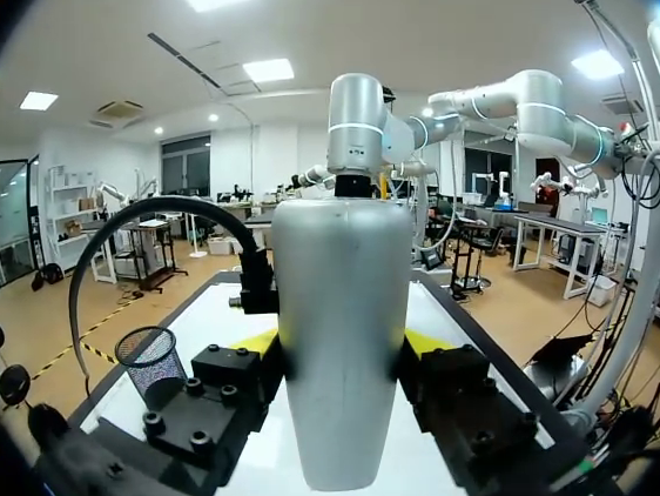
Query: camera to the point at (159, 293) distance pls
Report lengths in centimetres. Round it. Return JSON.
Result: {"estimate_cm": 225}
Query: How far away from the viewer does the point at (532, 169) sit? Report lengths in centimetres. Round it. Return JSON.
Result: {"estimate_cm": 444}
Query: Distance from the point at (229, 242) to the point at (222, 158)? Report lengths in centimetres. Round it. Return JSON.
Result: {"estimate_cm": 249}
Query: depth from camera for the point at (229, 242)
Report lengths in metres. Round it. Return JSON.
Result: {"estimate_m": 3.74}
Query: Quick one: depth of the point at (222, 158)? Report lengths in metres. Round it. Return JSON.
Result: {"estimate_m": 5.02}
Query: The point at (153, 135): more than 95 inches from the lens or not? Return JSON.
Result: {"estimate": true}
